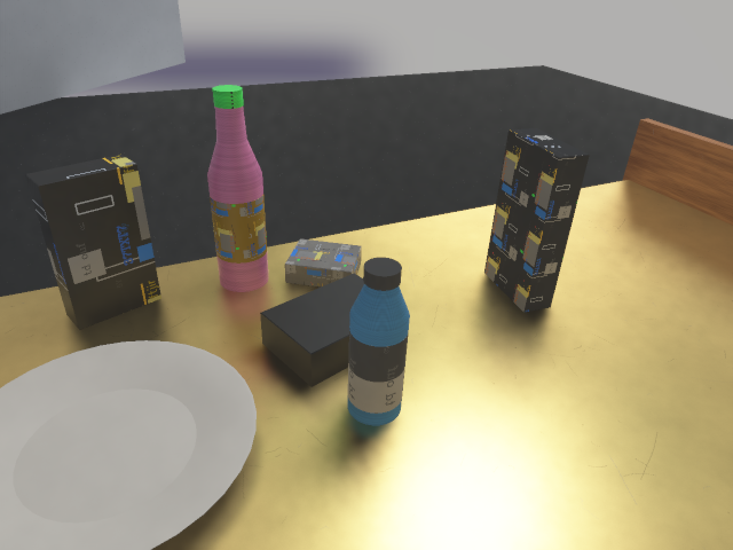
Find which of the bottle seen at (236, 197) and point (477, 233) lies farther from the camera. Point (477, 233) is more distant.
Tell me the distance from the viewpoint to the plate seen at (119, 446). Roughly 45.8 cm.
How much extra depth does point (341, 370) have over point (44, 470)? Point (341, 370) is farther by 11.8 cm.
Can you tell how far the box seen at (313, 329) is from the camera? It's 54.2 cm away.
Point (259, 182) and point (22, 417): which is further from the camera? Point (259, 182) is more distant.
